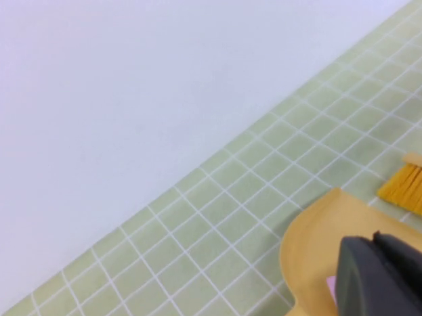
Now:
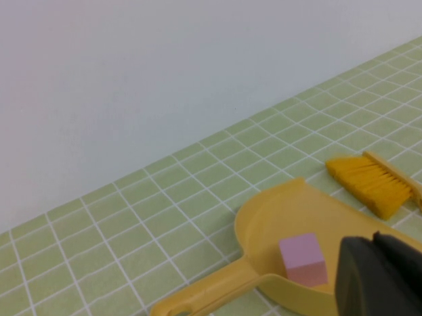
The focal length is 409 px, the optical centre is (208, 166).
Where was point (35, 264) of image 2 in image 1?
[95, 308]
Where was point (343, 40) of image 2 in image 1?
[362, 7]
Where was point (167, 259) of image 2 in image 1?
[218, 294]
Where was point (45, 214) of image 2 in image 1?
[91, 249]
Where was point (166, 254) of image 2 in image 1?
[215, 287]
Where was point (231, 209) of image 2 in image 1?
[270, 229]
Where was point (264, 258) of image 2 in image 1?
[312, 286]
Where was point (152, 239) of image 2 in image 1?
[199, 271]
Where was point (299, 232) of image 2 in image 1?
hidden
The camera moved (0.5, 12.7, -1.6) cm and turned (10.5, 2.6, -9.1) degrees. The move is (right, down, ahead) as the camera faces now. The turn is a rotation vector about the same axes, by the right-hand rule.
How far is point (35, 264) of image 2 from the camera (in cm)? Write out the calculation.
In image 1: (95, 308)
Lens distortion: small
Without the rotation = (95, 308) rotated by (-10.5, -2.6, 9.1) degrees = (35, 377)
Parallax in y = 377 - 264 = 113 px
Pixels from centre = 377 - 166 = 211 px
Depth = (focal length * move down - pixels from centre * move ahead) / parallax = (409 * 12.7 - 211 * (-1.6)) / 113 = (5194.3 - (-337.6)) / 113 = 5531.9 / 113 = 49.0 cm
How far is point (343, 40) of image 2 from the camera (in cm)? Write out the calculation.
In image 1: (362, 7)
Lens distortion: small
Without the rotation = (362, 7) rotated by (-10.5, -2.6, 9.1) degrees = (351, 113)
Parallax in y = 113 - 40 = 73 px
Pixels from centre = 113 - 166 = -53 px
Depth = (focal length * move down - pixels from centre * move ahead) / parallax = (409 * 12.7 - (-53) * (-1.6)) / 73 = (5194.3 - 84.8) / 73 = 5109.5 / 73 = 70.0 cm
